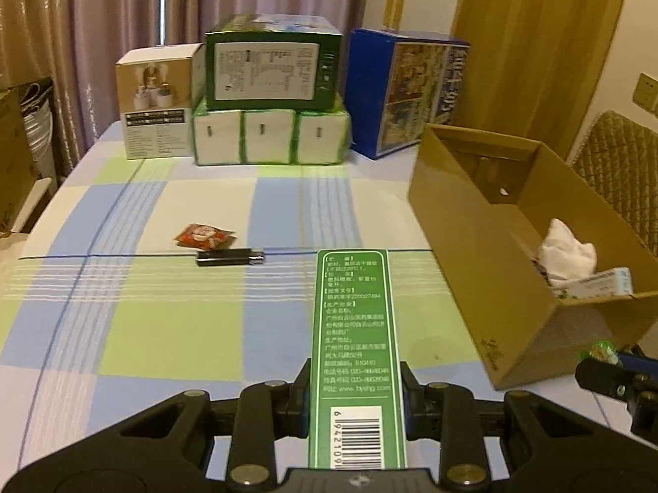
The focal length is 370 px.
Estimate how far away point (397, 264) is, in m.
0.459
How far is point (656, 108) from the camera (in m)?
0.636
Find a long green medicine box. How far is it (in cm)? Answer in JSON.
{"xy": [355, 351], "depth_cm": 12.2}
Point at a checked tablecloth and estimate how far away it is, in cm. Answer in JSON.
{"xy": [169, 321], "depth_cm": 34.5}
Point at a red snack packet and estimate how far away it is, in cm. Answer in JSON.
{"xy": [204, 235], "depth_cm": 41.7}
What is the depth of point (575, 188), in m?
0.461
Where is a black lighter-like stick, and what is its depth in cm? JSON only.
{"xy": [230, 257], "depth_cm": 41.7}
